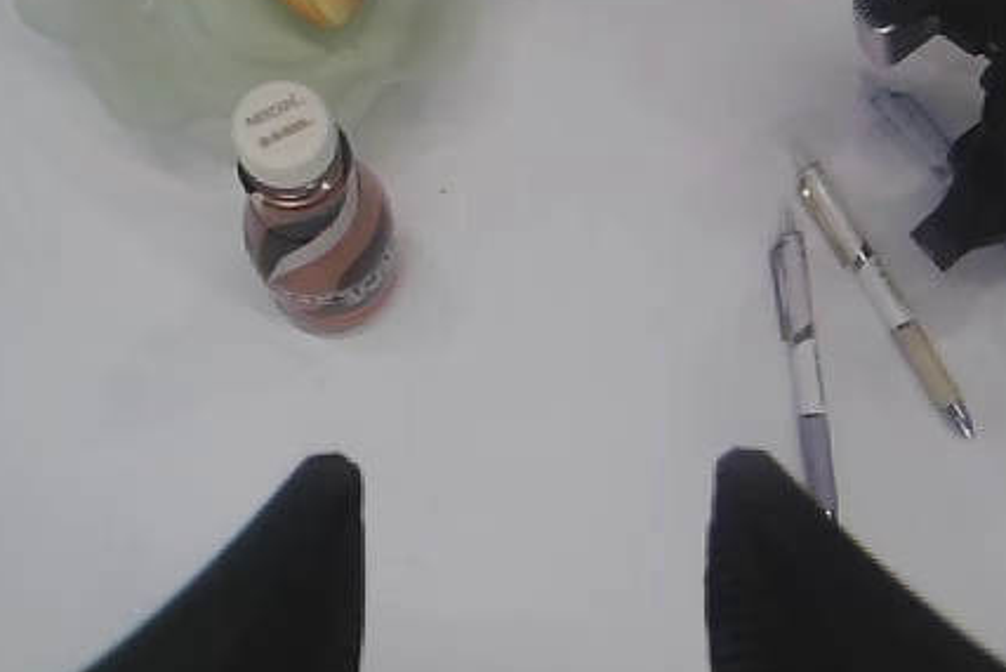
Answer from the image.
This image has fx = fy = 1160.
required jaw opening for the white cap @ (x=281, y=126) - 1.2 in
